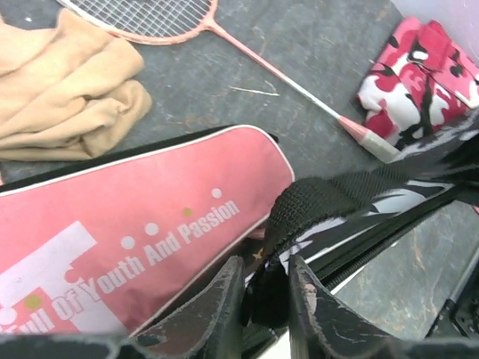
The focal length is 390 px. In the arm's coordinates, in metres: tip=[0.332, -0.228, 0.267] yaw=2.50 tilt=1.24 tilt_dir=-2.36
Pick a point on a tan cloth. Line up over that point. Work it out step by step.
Tan cloth: at (35, 89)
Spot straight below the gripper: (166, 310)
Offset right in the picture ≈ -0.131 m
Offset up in the picture ≈ 0.178 m
Picture right, in the arm's axes = (cos(yaw), sin(yaw)) = (cos(2.50), sin(2.50)) = (-0.801, 0.598)
Picture up, in the arm's axes = (-sin(yaw), cos(yaw)) = (-0.598, -0.801)
Move = offset right · picture right + offset up · picture up = -0.131 · (-0.801, 0.598) + 0.178 · (-0.598, -0.801) = (-0.002, -0.221) m
Target = tip + move = (0.332, -0.228) + (-0.002, -0.221) = (0.330, -0.449) m
Length of the move = √((-0.002)² + (-0.221)²) = 0.221 m
Lined up before moving (within 0.02 m)? 0.221 ≥ 0.02, so no
